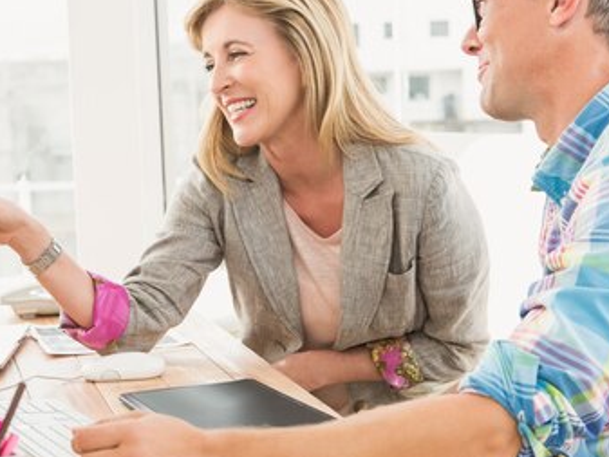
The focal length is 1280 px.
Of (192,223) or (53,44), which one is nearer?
(192,223)

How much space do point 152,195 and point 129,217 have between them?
83 millimetres

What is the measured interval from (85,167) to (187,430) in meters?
2.14

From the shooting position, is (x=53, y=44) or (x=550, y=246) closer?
(x=550, y=246)

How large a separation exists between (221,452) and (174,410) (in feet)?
1.24

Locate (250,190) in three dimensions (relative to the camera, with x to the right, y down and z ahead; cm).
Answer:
(-9, -6, 215)

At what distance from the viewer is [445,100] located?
3.29m

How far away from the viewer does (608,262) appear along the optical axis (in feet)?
3.90

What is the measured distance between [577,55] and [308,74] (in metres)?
0.77

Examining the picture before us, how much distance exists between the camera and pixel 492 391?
1.19 metres

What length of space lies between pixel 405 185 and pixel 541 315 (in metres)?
0.91

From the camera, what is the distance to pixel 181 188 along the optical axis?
86.6 inches

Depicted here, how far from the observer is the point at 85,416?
1.50 meters

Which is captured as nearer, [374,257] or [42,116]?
[374,257]

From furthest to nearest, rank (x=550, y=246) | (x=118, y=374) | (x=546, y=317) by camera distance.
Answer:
(x=118, y=374) > (x=550, y=246) > (x=546, y=317)

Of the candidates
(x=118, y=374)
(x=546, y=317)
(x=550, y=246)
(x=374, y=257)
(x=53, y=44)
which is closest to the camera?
(x=546, y=317)

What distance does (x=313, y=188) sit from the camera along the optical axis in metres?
2.19

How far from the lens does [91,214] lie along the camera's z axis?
3237 mm

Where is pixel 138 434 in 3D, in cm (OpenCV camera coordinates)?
(-15, 18, 114)

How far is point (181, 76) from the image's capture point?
3.34 meters

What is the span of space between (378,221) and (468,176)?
0.50m

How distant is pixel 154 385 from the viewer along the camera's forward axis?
1.69 metres

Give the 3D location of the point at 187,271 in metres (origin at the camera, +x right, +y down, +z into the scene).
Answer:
(-0.19, 0.07, 2.10)
